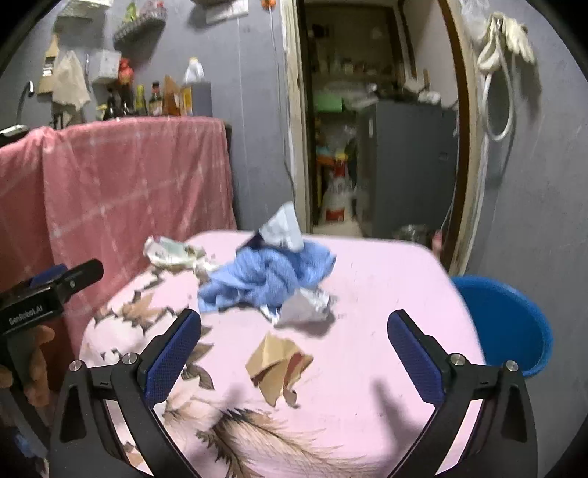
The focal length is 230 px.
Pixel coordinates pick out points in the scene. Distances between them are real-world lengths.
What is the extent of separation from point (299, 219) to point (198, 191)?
41.5 centimetres

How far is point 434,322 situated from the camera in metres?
0.190

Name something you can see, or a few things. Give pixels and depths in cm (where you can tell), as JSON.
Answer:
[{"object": "doorway", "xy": [368, 129], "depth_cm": 109.1}, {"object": "blue bucket", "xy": [506, 323]}, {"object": "white wad", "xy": [303, 306], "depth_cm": 18.4}, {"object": "draped counter", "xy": [129, 176], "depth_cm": 30.0}, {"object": "bunched cloth", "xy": [272, 276], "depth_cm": 21.3}, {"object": "crumpled brown paper", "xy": [277, 361], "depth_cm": 15.2}]

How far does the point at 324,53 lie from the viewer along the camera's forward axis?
4.758 feet

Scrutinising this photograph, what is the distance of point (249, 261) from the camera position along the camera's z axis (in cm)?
22.5

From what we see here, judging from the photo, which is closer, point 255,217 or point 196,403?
point 196,403

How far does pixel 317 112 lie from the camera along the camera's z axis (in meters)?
1.629

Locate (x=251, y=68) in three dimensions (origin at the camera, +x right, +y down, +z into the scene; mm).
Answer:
(-138, -612, 597)

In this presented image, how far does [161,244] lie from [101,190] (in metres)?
0.139

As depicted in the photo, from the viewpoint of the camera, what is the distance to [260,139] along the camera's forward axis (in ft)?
2.353

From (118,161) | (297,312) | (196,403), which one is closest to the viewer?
(196,403)

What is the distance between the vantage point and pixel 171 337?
7.7cm

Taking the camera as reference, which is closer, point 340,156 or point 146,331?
point 146,331

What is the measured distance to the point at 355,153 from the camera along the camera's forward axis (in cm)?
150.8

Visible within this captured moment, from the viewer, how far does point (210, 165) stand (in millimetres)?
573

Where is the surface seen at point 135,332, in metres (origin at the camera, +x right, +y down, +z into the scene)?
(-0.172, 0.096, 0.191)

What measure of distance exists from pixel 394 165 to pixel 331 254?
102.0 cm

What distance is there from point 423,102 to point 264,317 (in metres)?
1.301
